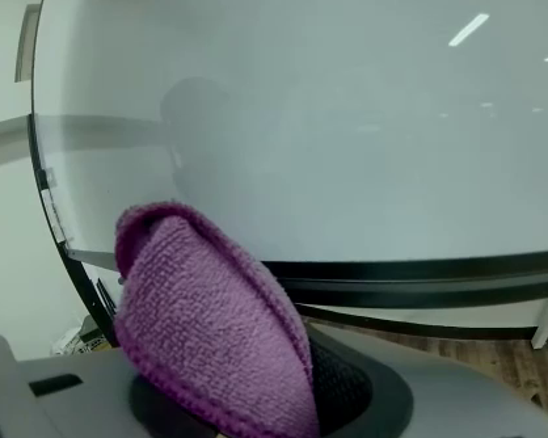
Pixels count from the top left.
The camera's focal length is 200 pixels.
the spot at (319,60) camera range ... 23 cm
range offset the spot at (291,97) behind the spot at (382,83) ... 5 cm
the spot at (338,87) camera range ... 23 cm
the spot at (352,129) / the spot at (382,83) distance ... 7 cm
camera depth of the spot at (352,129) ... 24 cm
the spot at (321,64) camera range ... 23 cm
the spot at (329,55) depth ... 22 cm
